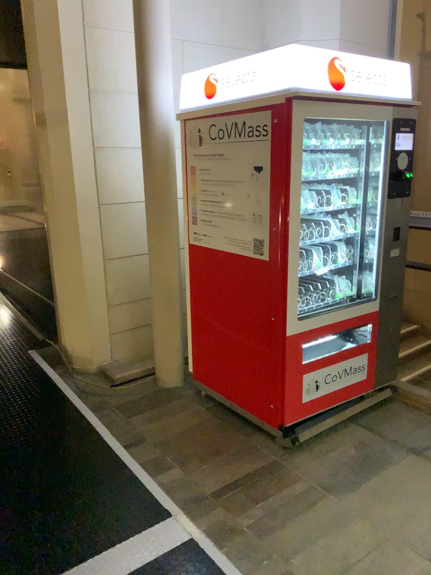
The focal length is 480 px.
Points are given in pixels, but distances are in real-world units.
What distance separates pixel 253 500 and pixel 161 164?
1971 millimetres

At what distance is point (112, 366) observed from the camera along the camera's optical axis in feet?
12.1

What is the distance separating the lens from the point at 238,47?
3.89 m

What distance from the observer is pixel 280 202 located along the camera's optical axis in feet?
7.62

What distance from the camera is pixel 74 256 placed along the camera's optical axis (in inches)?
135

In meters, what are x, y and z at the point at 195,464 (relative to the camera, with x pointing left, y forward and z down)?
(0.10, 2.51, 0.97)

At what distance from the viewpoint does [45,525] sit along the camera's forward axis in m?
2.04

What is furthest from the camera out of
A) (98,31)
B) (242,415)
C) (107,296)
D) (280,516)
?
(107,296)

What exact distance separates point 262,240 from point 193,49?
1.96 metres

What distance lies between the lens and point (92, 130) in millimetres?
3303

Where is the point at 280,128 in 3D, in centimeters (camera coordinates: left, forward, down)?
(-31, 225, -72)

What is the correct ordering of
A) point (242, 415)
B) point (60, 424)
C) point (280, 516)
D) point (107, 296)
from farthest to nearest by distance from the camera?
point (107, 296) > point (242, 415) > point (60, 424) > point (280, 516)

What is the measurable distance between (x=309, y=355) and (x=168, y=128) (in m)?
1.60

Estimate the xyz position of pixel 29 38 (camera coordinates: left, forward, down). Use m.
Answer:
(1.24, 3.18, -1.62)

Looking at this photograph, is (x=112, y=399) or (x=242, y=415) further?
(x=112, y=399)

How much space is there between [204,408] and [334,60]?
7.11ft

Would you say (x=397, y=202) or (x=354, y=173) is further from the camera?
(x=354, y=173)

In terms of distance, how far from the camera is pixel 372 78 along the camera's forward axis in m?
2.56

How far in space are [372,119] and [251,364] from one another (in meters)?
1.52

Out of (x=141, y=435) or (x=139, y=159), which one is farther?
(x=139, y=159)

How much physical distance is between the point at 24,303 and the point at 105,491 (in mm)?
2463

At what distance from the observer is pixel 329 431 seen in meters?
2.78

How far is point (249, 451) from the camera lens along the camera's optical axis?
262cm
